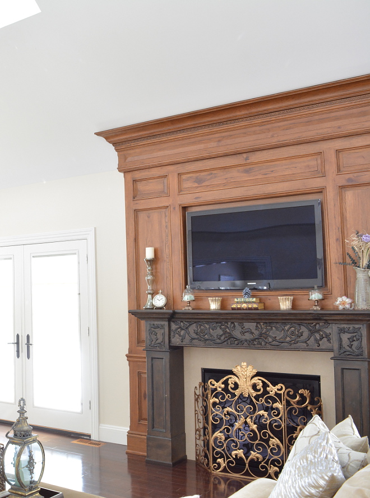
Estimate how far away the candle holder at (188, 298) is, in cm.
403.1
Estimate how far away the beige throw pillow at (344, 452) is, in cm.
188.3
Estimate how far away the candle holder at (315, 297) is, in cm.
348.8
